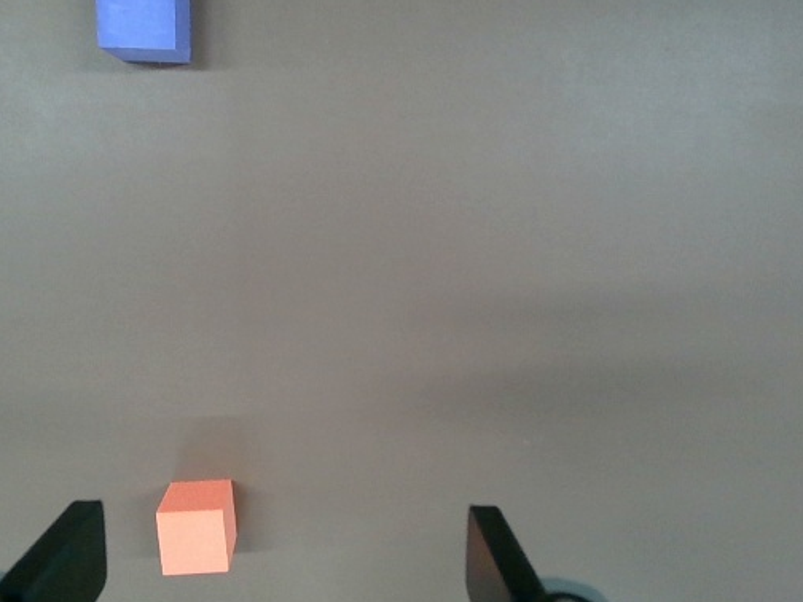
Operator: Would the small matte sky-blue cube near [142, 2] mostly fit inside a crop of the image's right half?
Robot: No
Operator: If the image is covered over from the top downward, is the orange block near [195, 519] hidden before the small matte sky-blue cube near [142, 2]?
Robot: No
